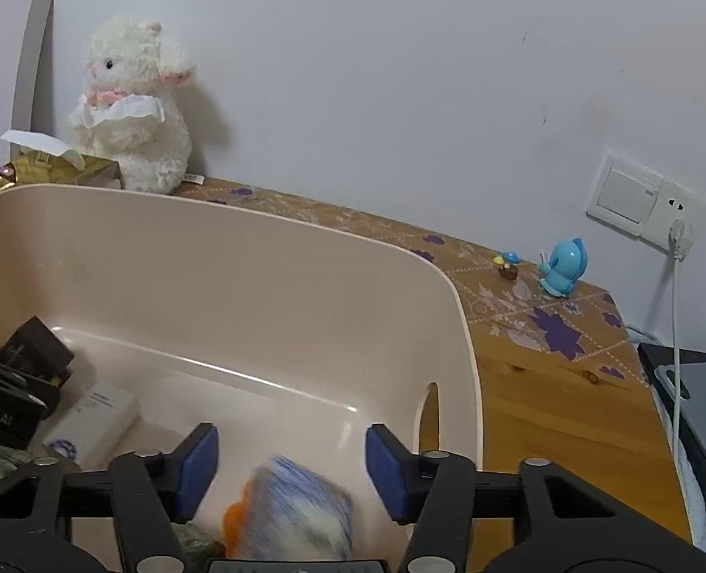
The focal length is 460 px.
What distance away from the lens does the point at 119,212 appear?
0.259 meters

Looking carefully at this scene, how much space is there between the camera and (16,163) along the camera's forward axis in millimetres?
413

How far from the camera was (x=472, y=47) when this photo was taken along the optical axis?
0.462 m

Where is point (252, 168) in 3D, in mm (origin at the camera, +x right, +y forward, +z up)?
(-130, 588, 159)

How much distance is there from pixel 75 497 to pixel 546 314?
475 mm

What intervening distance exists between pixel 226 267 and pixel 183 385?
85 mm

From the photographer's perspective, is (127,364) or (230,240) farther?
(127,364)

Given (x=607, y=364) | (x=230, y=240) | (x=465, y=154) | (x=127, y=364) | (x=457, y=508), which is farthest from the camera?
(x=465, y=154)

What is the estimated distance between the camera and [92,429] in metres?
0.220

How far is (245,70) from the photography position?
0.521m

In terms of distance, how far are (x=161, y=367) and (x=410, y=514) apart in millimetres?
245

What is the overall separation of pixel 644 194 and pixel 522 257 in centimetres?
18.9

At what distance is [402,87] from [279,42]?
0.156m

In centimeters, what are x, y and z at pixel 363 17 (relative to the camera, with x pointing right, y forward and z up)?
(2.0, 46.7, 31.0)

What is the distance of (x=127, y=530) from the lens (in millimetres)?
59

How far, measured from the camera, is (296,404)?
289 mm

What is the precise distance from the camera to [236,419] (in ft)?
0.887

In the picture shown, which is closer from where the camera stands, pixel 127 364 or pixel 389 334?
pixel 389 334

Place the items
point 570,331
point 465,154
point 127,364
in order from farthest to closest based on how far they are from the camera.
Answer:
point 465,154 → point 570,331 → point 127,364

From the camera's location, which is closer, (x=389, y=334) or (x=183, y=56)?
(x=389, y=334)

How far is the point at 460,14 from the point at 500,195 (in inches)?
8.80

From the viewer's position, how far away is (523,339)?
1.372 ft

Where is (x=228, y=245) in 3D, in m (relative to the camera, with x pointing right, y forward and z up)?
(-0.072, 0.263, 0.025)
